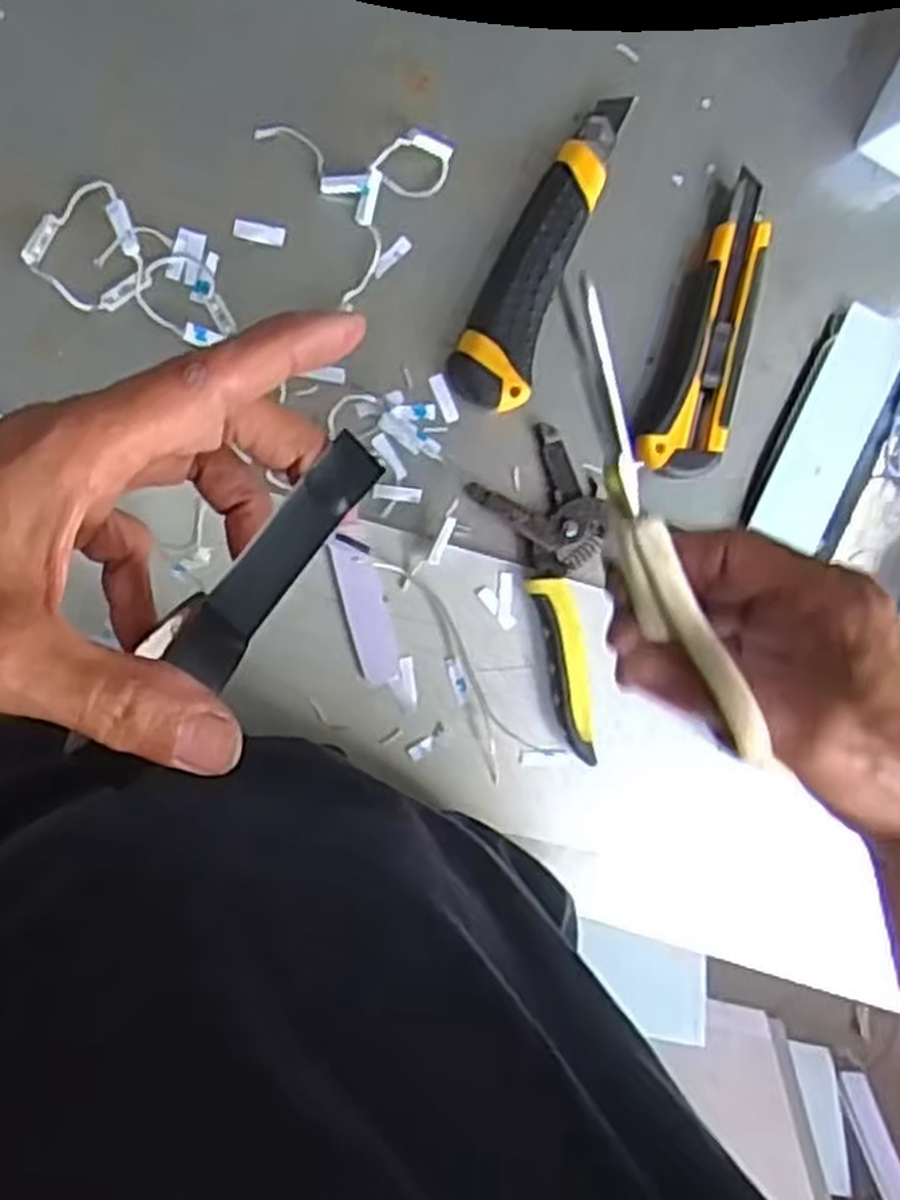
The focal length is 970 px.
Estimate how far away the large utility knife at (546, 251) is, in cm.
49.0
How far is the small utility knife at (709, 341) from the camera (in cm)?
50.5
